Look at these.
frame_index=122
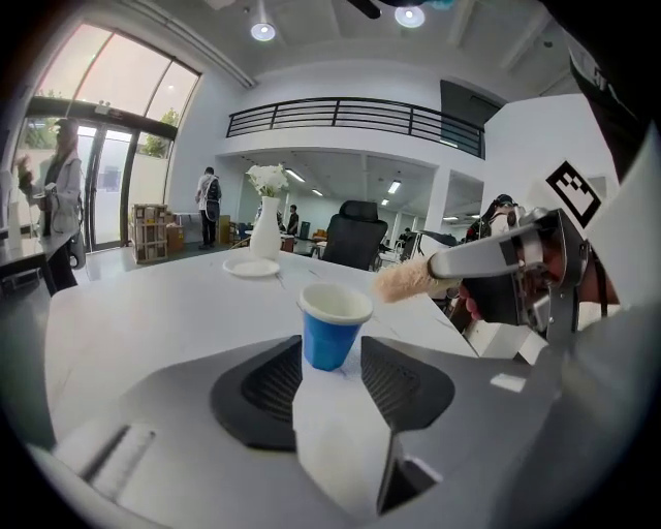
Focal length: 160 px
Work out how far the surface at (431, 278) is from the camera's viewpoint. about 0.5 ft
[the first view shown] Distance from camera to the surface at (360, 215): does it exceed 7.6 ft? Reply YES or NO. NO
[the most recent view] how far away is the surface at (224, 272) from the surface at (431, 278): about 1.3 ft
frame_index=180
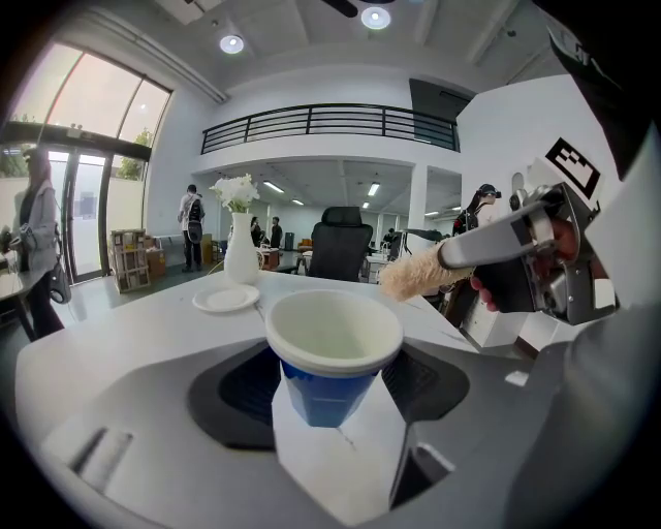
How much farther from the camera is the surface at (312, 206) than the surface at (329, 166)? about 6.5 ft
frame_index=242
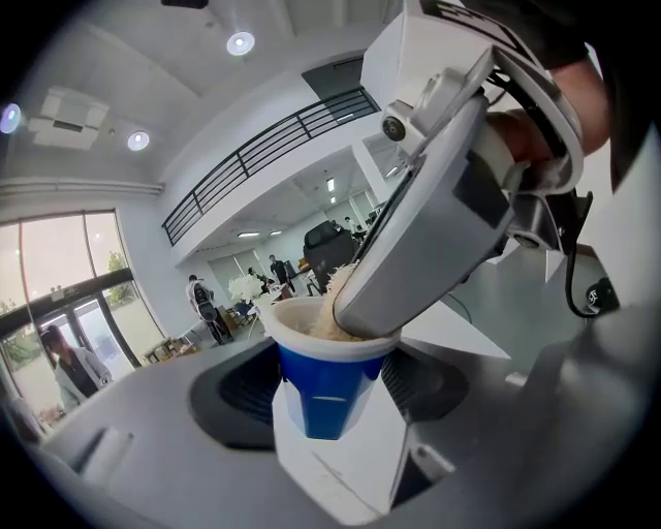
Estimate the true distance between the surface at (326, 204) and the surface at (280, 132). about 10.0 ft
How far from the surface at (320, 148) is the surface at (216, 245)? about 15.2 ft
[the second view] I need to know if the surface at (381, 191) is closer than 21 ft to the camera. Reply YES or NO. YES
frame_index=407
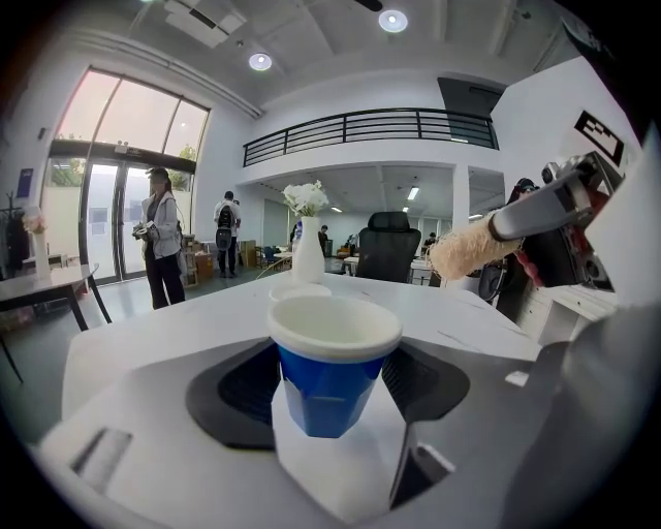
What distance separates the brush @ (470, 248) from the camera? about 0.3 ft
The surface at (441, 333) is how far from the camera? about 0.7 ft
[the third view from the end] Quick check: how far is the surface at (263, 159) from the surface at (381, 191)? about 11.8 ft
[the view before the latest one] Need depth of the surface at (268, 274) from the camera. about 20.1 ft
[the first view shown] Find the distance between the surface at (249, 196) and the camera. about 16.1 ft
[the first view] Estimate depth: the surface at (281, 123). about 9.2 ft
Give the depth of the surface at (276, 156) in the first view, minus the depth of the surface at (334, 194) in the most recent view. -4.4 ft
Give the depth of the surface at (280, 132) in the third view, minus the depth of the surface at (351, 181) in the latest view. -4.6 ft
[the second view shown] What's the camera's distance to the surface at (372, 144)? about 7.8 ft
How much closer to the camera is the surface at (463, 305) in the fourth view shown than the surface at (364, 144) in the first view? 6.8 ft
